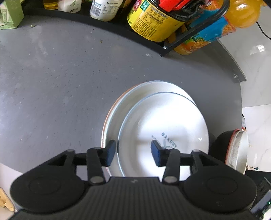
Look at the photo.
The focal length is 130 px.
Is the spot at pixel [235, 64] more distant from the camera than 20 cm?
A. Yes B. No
A
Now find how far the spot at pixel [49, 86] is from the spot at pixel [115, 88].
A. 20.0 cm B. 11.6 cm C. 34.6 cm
B
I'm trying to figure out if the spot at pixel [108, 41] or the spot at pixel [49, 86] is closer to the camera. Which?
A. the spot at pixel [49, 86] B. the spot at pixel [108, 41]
A
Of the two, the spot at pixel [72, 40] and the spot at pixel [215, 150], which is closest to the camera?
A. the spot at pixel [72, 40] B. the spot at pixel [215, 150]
A
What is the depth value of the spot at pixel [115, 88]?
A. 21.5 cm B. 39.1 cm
A
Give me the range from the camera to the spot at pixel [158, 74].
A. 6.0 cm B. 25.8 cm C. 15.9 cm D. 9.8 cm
B
